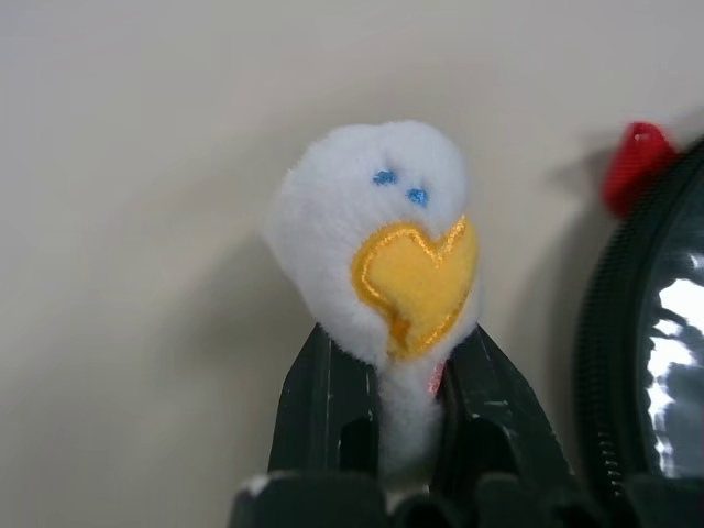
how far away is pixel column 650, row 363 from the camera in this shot approximately 10 cm
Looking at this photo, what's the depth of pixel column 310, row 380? approximately 7 cm
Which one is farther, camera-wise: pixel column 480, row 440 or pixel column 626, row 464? pixel column 626, row 464
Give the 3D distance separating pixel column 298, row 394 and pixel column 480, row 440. approximately 3 cm
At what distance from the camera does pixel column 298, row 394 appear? approximately 6 cm
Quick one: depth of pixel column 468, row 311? approximately 7 cm
